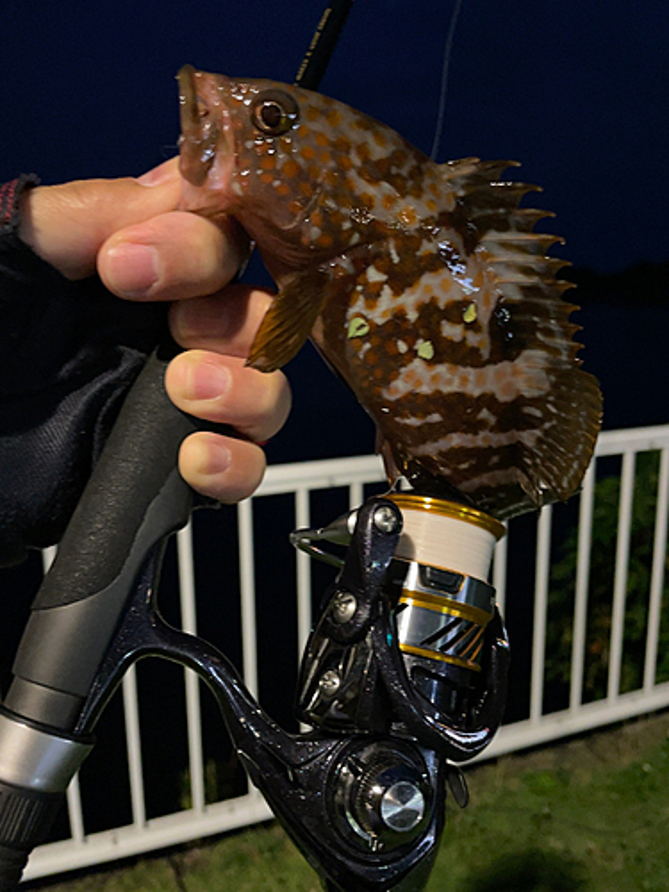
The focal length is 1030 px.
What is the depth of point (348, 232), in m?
0.866
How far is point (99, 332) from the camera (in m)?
1.004
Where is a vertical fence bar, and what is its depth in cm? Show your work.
Pixel: (188, 673)
Edge pixels: (184, 527), (198, 809)
Apparent span = √((198 − 184)² + (809 − 527)²) = 282 px
True span ≈ 57.0 cm
Depth = focal length × true span ÷ apparent span = 1030 × 57.0 ÷ 282 = 208.2 cm
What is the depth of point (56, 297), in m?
0.973
